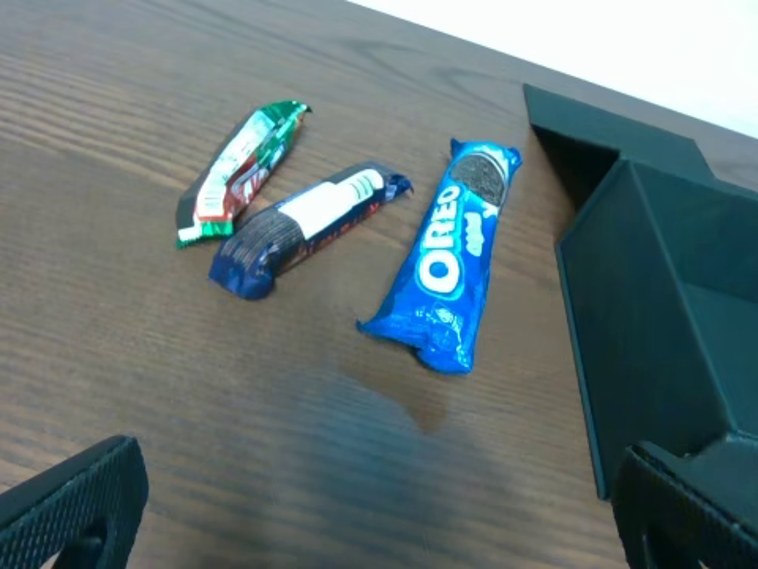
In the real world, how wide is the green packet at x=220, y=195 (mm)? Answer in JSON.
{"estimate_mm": 32}
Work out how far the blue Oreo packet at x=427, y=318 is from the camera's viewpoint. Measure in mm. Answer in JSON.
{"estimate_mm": 248}
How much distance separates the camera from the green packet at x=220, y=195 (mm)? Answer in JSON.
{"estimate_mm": 268}
